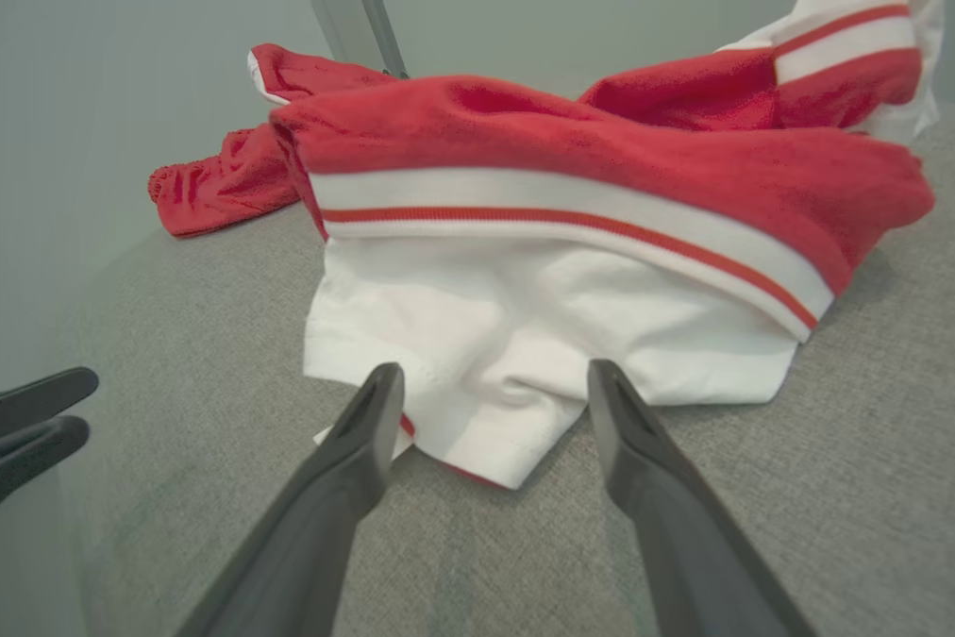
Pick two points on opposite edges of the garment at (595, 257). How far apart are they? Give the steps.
Real size ≈ 18.2 cm
Endpoints: (310, 310), (933, 196)
Size in pixels = √((933 - 310)² + (310 - 196)²) = 633 px
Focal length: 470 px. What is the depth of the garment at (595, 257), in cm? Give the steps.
Distance = focal length · real size / size in pixels = 470 · 18.2 / 633 = 13.5 cm
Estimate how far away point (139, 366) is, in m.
0.27
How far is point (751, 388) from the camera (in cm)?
13.7
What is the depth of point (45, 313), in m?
0.78
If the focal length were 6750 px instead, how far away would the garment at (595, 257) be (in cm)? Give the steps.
Distance = focal length · real size / size in pixels = 6750 · 18.2 / 633 = 194.1 cm
